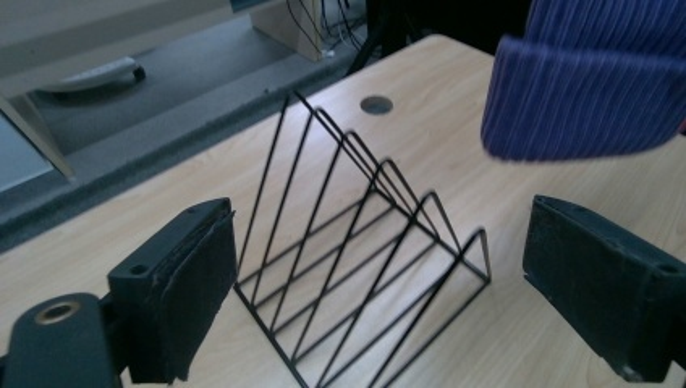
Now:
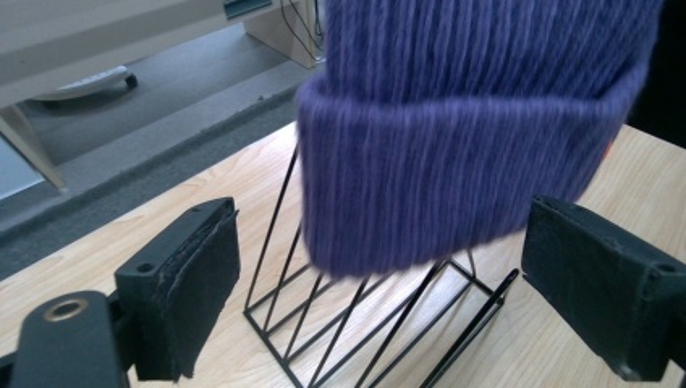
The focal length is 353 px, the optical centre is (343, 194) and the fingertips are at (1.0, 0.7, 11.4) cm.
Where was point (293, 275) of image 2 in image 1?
[274, 259]
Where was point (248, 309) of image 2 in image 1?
[237, 284]
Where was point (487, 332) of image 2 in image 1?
[472, 309]
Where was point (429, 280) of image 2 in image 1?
[415, 259]
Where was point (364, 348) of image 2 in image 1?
[348, 324]
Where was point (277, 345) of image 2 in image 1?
[264, 318]
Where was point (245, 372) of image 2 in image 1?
[232, 343]
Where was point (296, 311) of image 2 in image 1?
[282, 288]
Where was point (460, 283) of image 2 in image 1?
[446, 263]
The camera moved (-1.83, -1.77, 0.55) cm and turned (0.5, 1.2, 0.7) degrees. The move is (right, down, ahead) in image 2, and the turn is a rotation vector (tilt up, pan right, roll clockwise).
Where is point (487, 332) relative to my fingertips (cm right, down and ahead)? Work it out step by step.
Same point in image 1: (472, 309)
Lens distortion: small
With the camera's turn undone = (472, 309) rotated by (-0.5, -1.2, -0.7) degrees = (465, 310)
Disparity in x = 465 - 487 = -22 px
Pixels from centre = 465 - 343 = 122 px
Depth = (focal length * move right - pixels from centre * move ahead) / disparity = (353 * (-1.83) - 122 * 0.55) / (-22) = (-645.99 - 67.1) / (-22) = -713.09 / (-22) = 32.4 cm
Right of the camera ≈ 13.4 cm
Down from the camera ≈ 12.8 cm
Offset = (right, down, depth) - fingertips = (13.4, 12.8, 32.4) - (1.0, 0.7, 11.4) = (12.4, 12.1, 21.0) cm
Would closing now pinch that exact spot? no
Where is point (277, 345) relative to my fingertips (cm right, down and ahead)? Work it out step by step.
Same point in image 1: (264, 318)
Lens distortion: small
With the camera's turn undone = (264, 318) rotated by (-0.5, -1.2, -0.7) degrees = (257, 323)
Disparity in y = 323 - 345 = -22 px
Pixels from centre = 323 - 194 = 129 px
Depth = (focal length * move down - pixels from centre * move ahead) / disparity = (353 * (-1.77) - 129 * 0.55) / (-22) = (-624.81 - 70.95) / (-22) = -695.76 / (-22) = 31.6 cm
Right of the camera = (x - centre x) * depth / focal length = (277 - 343) * 31.6 / 353 = -5.9 cm
Down from the camera = (y - centre y) * depth / focal length = (345 - 194) * 31.6 / 353 = 13.5 cm
Offset = (right, down, depth) - fingertips = (-5.9, 13.5, 31.6) - (1.0, 0.7, 11.4) = (-6.9, 12.8, 20.2) cm
Would closing now pinch that exact spot? no
